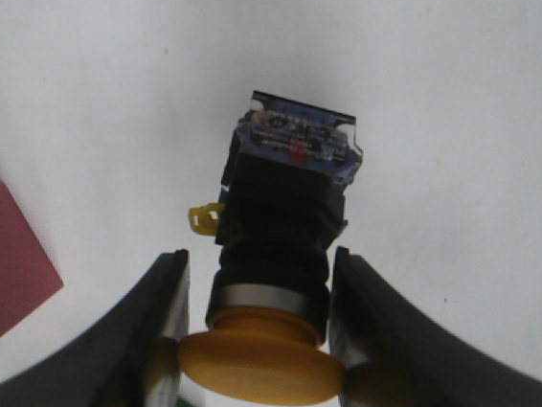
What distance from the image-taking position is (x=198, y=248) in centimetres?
21.9

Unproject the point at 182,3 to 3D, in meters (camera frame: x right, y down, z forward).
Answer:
(-0.038, -0.085, 0.197)

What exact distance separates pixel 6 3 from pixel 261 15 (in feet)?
0.361

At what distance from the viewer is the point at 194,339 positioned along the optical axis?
0.312 feet

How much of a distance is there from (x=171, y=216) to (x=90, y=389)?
0.157 metres

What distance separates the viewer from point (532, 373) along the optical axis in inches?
8.89

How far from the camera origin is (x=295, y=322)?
4.10 inches

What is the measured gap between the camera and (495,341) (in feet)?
0.734

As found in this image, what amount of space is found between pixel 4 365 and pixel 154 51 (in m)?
0.169

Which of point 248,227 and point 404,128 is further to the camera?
point 404,128

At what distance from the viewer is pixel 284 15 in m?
0.196

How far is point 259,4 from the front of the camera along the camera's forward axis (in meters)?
0.196

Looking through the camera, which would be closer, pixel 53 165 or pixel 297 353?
pixel 297 353

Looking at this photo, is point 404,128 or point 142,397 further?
point 404,128

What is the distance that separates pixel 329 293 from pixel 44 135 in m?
0.159

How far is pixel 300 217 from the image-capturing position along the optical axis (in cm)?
11.9

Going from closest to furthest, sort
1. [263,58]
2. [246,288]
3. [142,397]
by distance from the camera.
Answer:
[142,397], [246,288], [263,58]

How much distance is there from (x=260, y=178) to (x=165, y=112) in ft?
0.336

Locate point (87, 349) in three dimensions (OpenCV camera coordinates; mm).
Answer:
(-28, 22, 74)

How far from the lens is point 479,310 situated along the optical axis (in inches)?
8.68

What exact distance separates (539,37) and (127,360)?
20.2cm

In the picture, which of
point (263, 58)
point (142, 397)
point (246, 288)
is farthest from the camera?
point (263, 58)

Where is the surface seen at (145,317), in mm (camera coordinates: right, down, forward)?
(-22, 20, 84)
